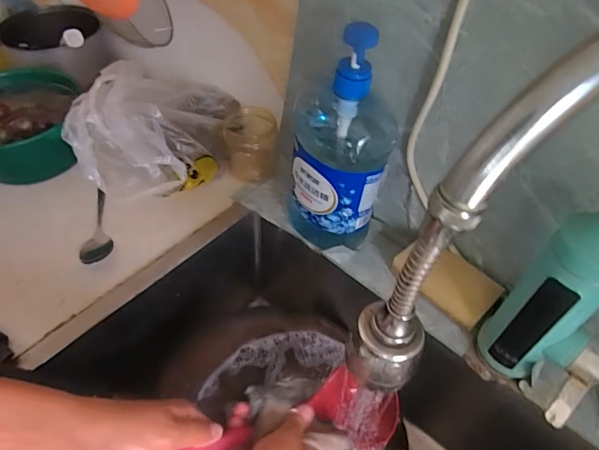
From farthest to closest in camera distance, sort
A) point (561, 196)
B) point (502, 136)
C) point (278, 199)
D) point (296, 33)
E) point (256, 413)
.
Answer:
point (278, 199)
point (296, 33)
point (561, 196)
point (256, 413)
point (502, 136)

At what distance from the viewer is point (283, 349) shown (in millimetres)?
636

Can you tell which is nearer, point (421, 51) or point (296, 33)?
point (421, 51)

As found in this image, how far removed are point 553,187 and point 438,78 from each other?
0.488ft

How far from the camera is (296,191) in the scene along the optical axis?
1.730ft

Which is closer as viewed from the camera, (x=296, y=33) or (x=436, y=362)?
(x=296, y=33)

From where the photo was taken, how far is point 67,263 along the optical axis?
574 millimetres

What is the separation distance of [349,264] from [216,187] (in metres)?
0.224

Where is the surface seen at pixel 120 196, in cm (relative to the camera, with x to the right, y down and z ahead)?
(-23.2, -3.7, 57.3)

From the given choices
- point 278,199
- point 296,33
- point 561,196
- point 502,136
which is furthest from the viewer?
point 278,199

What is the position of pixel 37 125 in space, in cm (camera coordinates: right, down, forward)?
(-35.7, -13.5, 60.2)

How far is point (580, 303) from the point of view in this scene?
0.350m

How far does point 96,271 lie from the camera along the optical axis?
0.547 metres

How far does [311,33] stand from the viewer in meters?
0.504

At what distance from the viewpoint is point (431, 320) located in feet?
1.668

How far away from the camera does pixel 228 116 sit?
0.628 m

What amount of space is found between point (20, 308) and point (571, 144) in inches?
22.87

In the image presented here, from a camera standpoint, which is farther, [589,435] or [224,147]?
[224,147]

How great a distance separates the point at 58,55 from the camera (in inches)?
28.88

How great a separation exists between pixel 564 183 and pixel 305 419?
1.040ft

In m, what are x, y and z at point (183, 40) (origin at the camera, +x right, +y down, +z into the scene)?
(-0.175, -0.280, 0.671)

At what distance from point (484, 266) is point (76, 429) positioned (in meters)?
0.425

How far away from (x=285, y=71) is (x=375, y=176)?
0.666 feet
